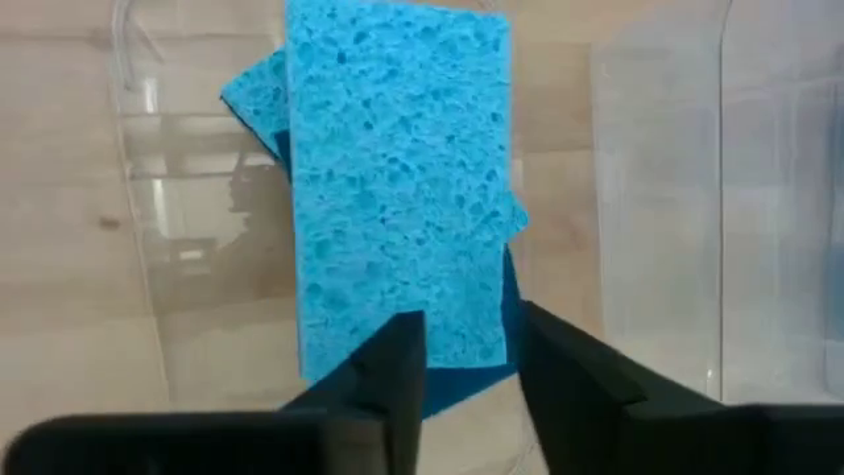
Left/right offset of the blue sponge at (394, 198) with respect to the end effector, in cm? left 1.7
